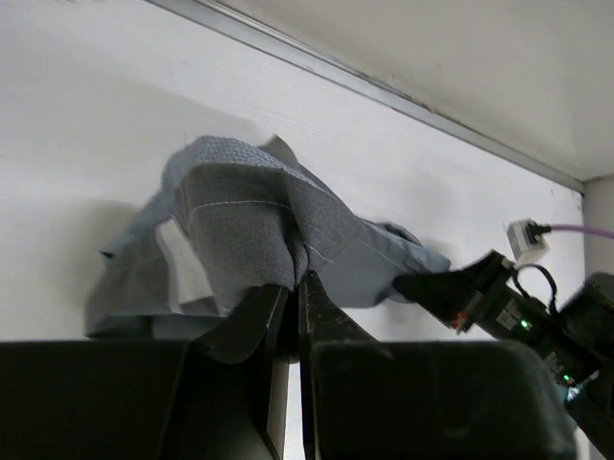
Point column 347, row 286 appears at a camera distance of 15.7 inches.
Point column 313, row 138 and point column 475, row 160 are 11.9 inches apart.
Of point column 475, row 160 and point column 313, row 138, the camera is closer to point column 313, row 138.
